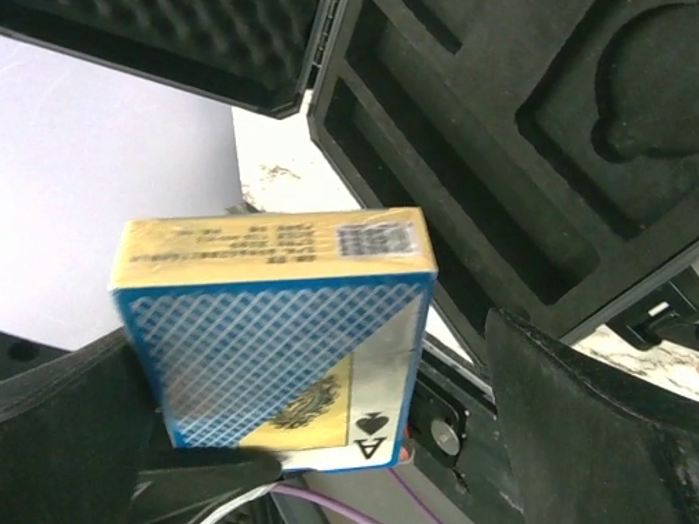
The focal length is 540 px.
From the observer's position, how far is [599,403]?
8.1cm

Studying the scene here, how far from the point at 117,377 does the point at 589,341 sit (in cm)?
25.9

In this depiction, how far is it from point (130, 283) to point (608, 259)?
17.7cm

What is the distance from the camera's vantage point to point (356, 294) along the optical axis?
11.1cm

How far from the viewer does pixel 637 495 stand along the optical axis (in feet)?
0.23

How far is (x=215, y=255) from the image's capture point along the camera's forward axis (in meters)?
0.11

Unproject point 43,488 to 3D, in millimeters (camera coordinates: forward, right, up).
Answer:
(84, -48, -36)

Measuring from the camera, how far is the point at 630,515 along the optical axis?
0.231 ft

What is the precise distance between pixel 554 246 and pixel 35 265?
0.51 m

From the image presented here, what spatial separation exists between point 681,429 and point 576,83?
0.577ft

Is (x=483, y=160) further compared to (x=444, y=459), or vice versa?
(x=444, y=459)

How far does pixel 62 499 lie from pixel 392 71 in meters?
0.27

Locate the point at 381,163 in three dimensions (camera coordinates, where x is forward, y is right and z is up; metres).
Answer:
(0.338, 0.020, 0.062)

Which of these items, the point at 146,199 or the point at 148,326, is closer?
the point at 148,326

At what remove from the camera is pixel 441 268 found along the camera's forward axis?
0.31m

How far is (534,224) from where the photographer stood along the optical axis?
0.848ft

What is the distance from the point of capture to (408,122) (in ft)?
0.94

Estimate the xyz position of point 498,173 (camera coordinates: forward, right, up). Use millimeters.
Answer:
(266, 73, 44)

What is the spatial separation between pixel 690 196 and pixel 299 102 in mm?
239

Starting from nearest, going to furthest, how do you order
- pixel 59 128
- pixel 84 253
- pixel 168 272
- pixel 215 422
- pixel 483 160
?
pixel 168 272, pixel 215 422, pixel 483 160, pixel 59 128, pixel 84 253

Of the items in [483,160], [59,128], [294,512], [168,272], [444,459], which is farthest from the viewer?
[294,512]

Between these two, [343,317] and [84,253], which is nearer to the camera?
[343,317]

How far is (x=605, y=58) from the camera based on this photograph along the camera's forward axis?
7.77 inches
